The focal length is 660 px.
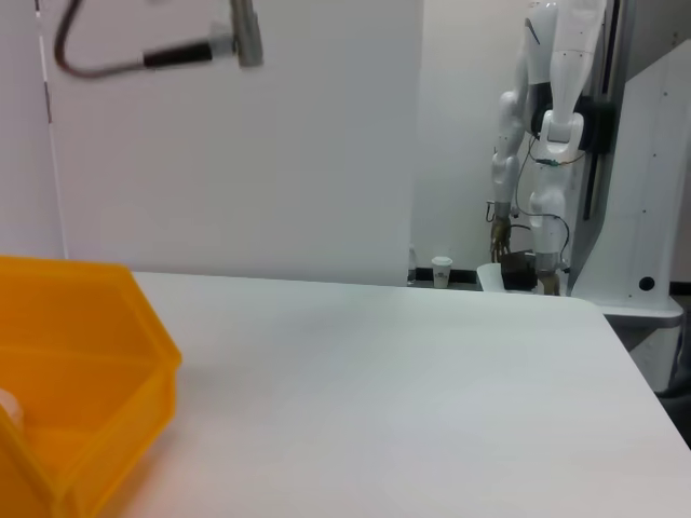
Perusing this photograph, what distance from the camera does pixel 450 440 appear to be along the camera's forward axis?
0.45 metres

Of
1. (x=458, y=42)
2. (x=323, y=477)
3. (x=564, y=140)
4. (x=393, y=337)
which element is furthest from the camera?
(x=458, y=42)

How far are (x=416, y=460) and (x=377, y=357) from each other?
0.14 m

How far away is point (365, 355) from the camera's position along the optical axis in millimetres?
562

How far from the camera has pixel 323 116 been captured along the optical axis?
27.23 inches

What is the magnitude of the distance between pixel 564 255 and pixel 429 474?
1653 millimetres

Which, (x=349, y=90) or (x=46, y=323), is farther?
(x=349, y=90)

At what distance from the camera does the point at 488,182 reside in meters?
2.61

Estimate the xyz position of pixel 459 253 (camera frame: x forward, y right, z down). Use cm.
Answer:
(275.5, 51.1, -3.7)

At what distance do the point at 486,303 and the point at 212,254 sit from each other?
309mm

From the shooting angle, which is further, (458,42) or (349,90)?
(458,42)

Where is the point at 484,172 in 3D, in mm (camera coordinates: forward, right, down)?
(2591, 577, -353)

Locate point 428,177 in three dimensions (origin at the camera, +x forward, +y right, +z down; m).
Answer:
(2.637, 0.364, -0.339)

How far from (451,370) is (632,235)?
5.108 ft

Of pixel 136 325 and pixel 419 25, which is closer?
pixel 136 325

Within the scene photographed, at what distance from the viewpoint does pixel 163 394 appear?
0.41 m

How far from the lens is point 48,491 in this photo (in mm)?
296

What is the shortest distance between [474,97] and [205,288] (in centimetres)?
202.4

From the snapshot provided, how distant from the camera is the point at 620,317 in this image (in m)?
1.90

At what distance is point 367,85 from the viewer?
67.8cm

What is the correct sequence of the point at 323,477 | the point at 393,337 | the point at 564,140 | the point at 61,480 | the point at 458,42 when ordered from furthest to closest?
the point at 458,42 → the point at 564,140 → the point at 393,337 → the point at 323,477 → the point at 61,480

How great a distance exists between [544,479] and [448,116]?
2259 millimetres

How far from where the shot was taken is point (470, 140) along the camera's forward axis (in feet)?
8.38
